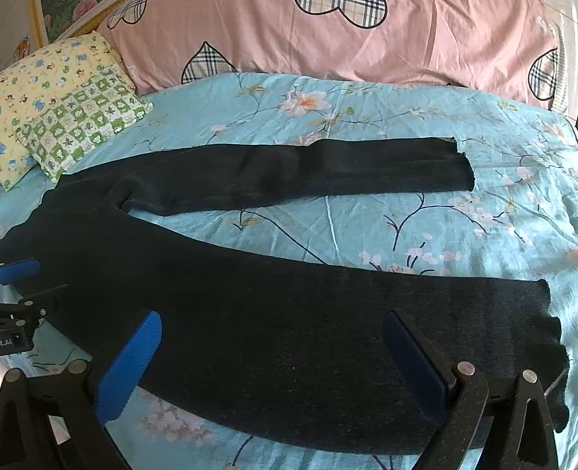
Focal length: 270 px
Q1. Give the 3D distance separating the surface at (215, 335) and the surface at (160, 307). (Unit: m) Just the number.
A1. 0.057

Q2. Straight-line distance, the surface at (281, 439) to the surface at (122, 294)? (Unit: m) Just the number.
A2. 0.174

Q3. Say which is nearer to the lens: the surface at (172, 442) or the surface at (455, 177).
A3. surface at (172, 442)

Q4. How far does the camera sit from the surface at (281, 439)? (Unit: m) Just the number.
A4. 0.104

Q5. Guess how far the surface at (160, 307) is from the lens. (Unit: m) Just the number.
A5. 0.182

Q6. Let me know the depth of the surface at (215, 335). (Unit: m) Just the number.
A6. 0.158

Q7. The surface at (74, 263) and the surface at (122, 294): which of them is farther from the lens?
A7. surface at (74, 263)

